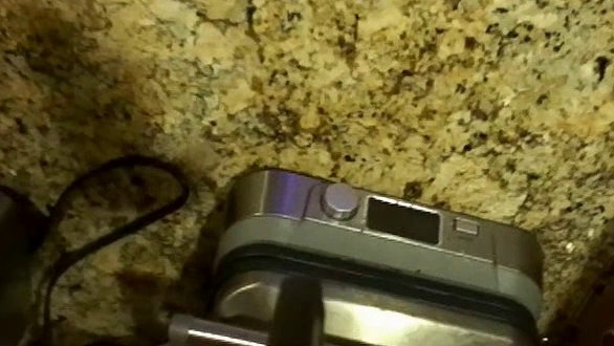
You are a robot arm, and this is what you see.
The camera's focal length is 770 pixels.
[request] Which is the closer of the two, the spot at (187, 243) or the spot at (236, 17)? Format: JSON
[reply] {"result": "spot at (236, 17)"}
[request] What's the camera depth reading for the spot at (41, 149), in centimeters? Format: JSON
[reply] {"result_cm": 70.3}
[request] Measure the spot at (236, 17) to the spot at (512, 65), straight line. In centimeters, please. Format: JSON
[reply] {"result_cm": 22.3}
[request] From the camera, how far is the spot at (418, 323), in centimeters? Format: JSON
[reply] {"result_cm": 61.7}
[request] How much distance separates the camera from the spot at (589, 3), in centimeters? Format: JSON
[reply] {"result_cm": 59.0}
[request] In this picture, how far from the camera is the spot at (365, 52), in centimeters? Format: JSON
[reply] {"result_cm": 62.8}
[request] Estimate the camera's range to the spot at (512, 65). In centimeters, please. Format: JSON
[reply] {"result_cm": 62.2}
